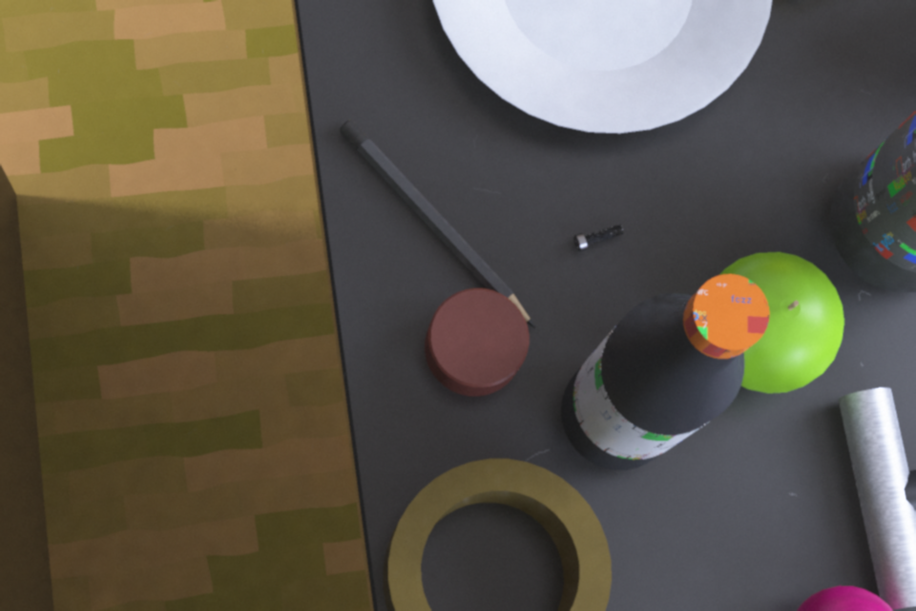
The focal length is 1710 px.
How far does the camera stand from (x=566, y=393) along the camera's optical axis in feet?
2.85

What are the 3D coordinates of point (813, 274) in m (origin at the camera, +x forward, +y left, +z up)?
(0.849, -0.176, 0.015)

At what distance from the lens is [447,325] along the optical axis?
2.809 ft

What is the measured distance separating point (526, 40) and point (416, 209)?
0.11m

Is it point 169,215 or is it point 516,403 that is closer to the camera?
point 516,403

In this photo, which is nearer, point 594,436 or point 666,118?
point 594,436

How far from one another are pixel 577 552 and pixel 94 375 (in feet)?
3.04

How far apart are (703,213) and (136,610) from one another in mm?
877

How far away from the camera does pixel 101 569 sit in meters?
1.60

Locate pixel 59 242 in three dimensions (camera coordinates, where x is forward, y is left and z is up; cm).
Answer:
(167.1, 39.0, 6.1)

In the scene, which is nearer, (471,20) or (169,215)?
(471,20)

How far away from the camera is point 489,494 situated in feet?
2.73

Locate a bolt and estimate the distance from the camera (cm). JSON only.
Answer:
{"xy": [596, 237], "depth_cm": 89.6}

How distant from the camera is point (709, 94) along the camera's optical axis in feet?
2.98

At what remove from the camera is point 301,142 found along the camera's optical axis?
1.72 meters

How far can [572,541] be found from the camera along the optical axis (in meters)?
0.82

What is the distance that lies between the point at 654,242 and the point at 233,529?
0.82 meters

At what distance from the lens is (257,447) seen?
5.396 ft
